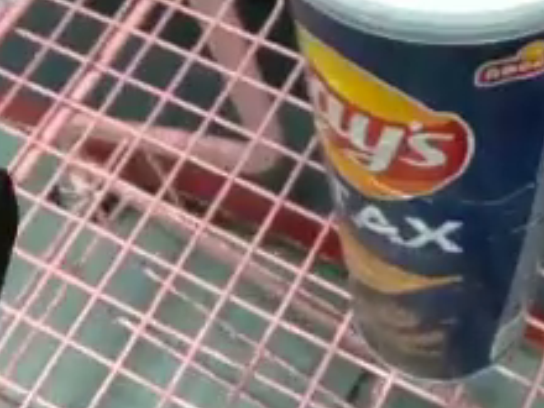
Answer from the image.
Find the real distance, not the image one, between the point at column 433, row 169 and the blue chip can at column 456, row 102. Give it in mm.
~24mm.
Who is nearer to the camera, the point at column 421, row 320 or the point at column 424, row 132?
The point at column 424, row 132.
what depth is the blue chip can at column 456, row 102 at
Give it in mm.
~138mm.
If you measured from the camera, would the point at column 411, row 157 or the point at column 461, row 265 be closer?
The point at column 411, row 157.
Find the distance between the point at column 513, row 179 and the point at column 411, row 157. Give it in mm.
~24mm.
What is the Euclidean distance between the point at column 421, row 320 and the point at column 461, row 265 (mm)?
~41mm.
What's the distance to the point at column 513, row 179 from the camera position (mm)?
~164mm.
